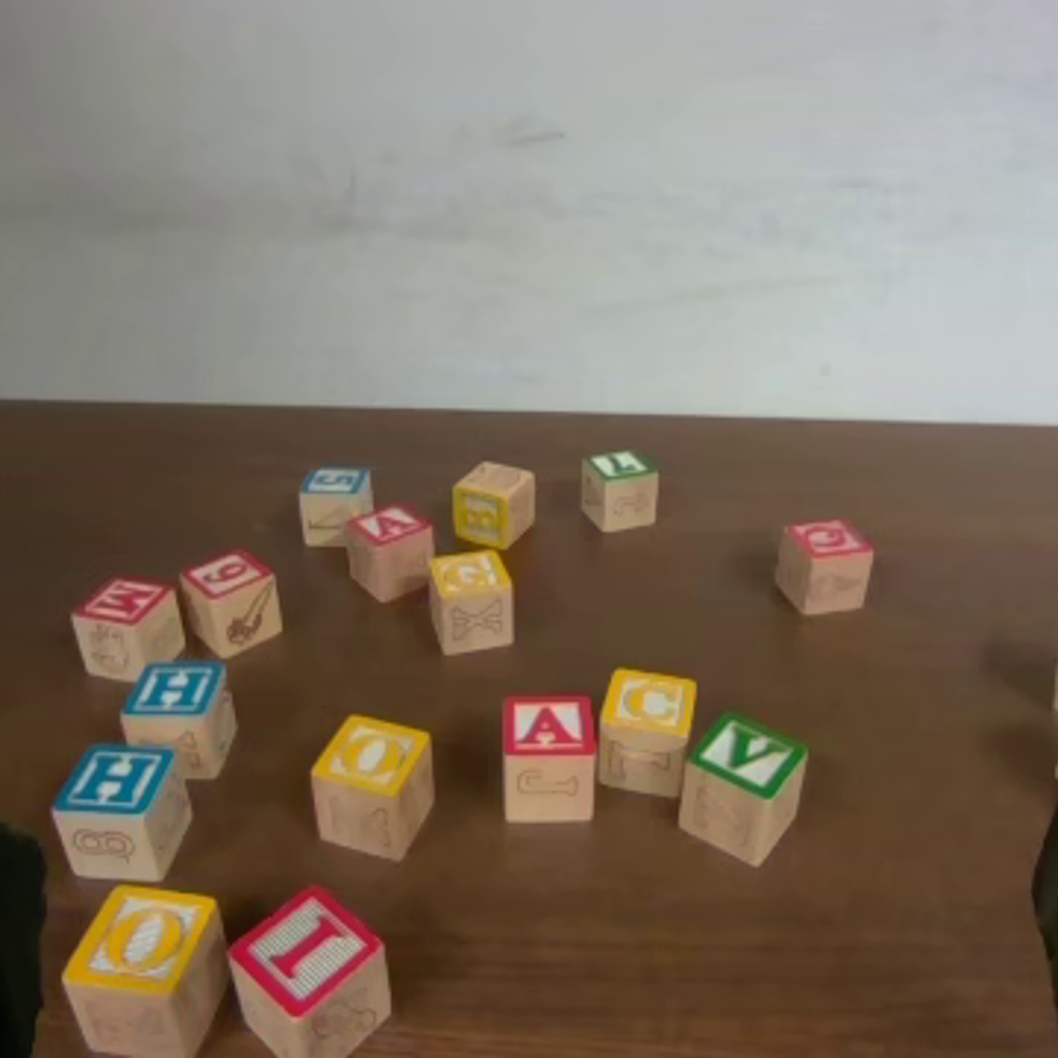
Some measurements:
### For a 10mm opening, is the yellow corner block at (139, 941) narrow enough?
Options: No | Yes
No

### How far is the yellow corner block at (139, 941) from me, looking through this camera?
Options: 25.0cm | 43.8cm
25.0cm

